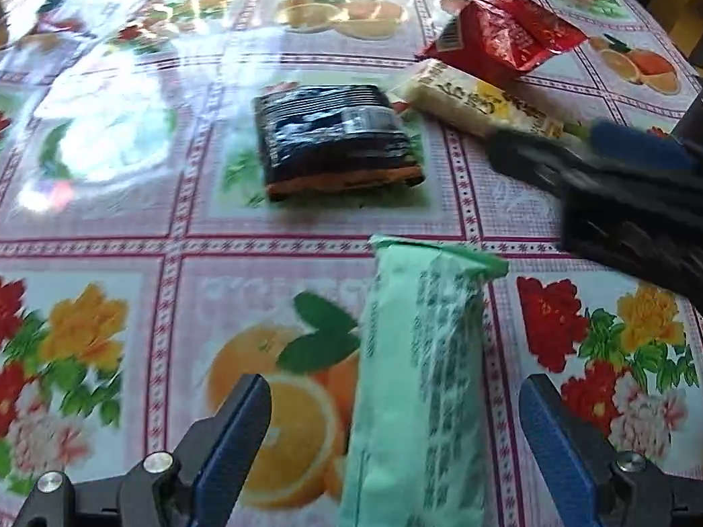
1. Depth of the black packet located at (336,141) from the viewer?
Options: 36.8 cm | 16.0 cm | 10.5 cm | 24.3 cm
16.0 cm
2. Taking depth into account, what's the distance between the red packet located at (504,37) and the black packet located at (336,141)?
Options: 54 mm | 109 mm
109 mm
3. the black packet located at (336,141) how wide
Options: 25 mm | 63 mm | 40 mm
63 mm
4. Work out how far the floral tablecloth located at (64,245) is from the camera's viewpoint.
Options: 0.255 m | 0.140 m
0.140 m
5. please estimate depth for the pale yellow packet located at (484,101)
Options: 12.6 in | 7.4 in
7.4 in
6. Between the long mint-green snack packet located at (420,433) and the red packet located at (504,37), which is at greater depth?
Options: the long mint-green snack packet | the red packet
the red packet
